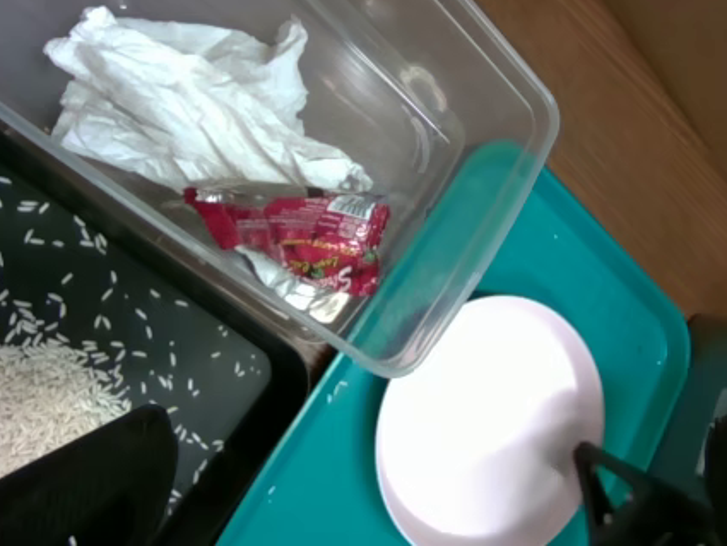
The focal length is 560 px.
The teal tray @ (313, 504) sideways from the fingers: how far? Use a full sentence. Lining my fingers up with the teal tray takes a sideways move of 8.1 centimetres to the left.
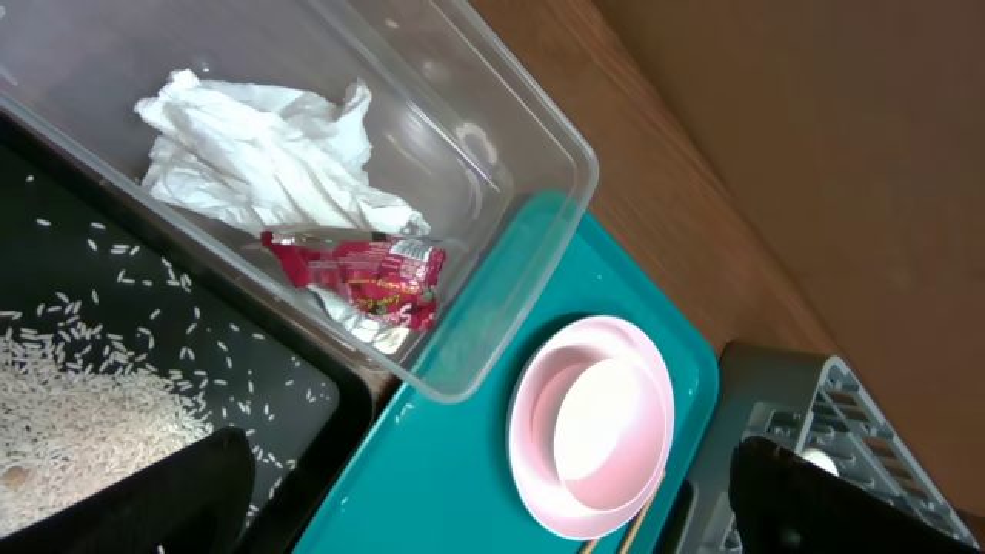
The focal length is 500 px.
The round pink plate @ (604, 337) sideways from the fingers: how far? Use a full sentence. Lining my fingers up with the round pink plate takes a sideways move of 9.5 centimetres to the right.
